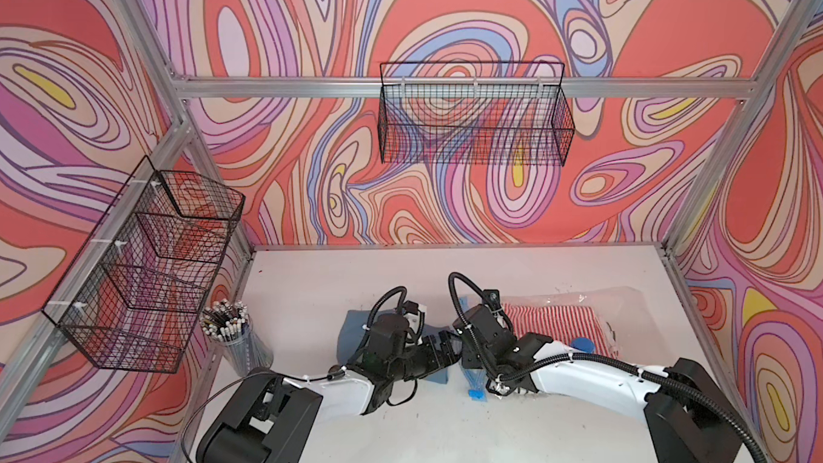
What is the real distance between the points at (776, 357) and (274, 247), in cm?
122.4
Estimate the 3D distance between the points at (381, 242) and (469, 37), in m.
0.576
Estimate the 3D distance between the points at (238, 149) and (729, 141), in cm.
111.7
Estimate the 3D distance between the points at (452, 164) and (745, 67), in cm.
63.5
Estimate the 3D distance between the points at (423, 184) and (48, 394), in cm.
82.5
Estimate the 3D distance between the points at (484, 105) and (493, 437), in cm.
70.6
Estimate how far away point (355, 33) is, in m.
0.857
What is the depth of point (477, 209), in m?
1.184
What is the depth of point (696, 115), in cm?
98.3
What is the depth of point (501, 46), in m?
0.880
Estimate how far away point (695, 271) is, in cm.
116.8
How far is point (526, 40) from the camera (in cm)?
87.2
